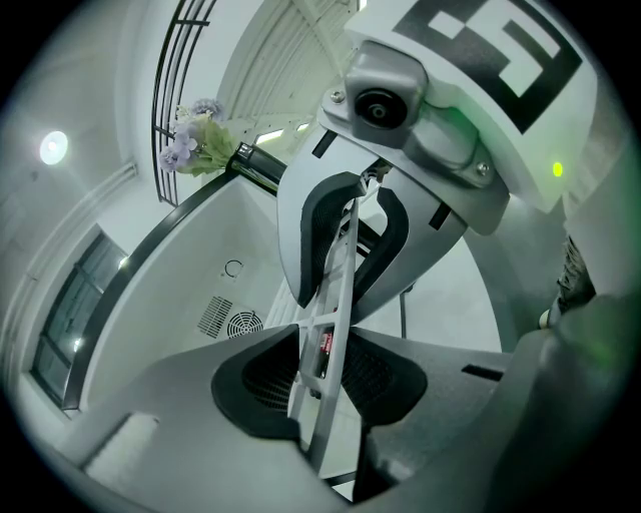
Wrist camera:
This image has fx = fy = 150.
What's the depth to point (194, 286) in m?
0.27 m
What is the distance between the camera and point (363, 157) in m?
0.08 m
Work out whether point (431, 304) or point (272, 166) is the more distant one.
Point (431, 304)
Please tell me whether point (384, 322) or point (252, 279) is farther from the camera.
Point (252, 279)
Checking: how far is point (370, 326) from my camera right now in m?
0.34 m
